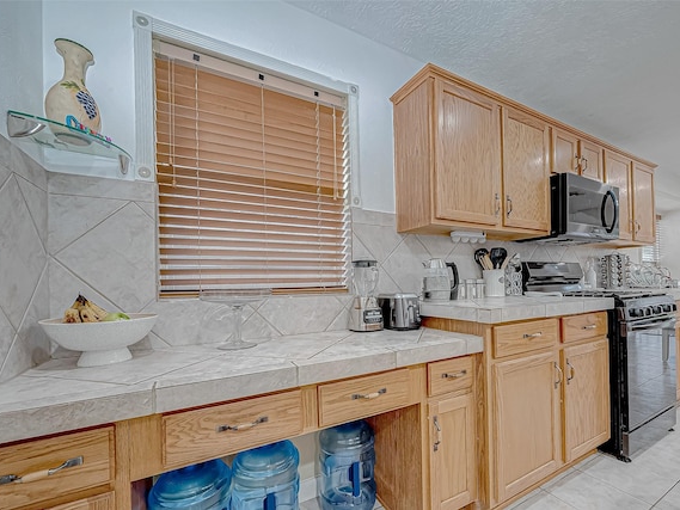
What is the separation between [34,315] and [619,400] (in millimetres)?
2896

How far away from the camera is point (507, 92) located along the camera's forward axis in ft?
8.00

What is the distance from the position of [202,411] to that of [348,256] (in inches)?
43.4

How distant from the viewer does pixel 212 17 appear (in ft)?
5.10

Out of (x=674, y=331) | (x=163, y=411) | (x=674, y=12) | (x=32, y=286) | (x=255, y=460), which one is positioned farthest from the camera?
(x=674, y=331)

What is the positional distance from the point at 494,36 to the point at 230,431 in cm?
237

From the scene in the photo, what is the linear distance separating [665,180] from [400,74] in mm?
4721

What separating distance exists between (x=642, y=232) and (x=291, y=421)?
147 inches

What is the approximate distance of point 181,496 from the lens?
1147 millimetres

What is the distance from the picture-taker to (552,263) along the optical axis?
8.64ft

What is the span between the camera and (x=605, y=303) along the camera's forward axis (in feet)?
6.16

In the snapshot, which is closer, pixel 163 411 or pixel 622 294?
pixel 163 411

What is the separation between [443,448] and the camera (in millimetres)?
1346

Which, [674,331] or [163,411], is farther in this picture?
[674,331]

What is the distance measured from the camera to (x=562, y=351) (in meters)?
1.69

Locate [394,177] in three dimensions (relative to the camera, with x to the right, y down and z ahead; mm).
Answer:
(349, -487, 2003)

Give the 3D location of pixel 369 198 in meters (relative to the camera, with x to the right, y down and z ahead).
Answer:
(0.18, -0.34, 1.92)

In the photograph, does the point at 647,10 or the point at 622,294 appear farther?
the point at 622,294

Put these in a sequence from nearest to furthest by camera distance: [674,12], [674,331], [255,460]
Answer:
1. [255,460]
2. [674,12]
3. [674,331]

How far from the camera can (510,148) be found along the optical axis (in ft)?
6.57

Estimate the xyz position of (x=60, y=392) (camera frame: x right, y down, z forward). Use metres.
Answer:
(-0.69, 0.34, 0.83)

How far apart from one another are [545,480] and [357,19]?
2.70 metres

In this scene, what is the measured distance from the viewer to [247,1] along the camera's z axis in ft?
5.39
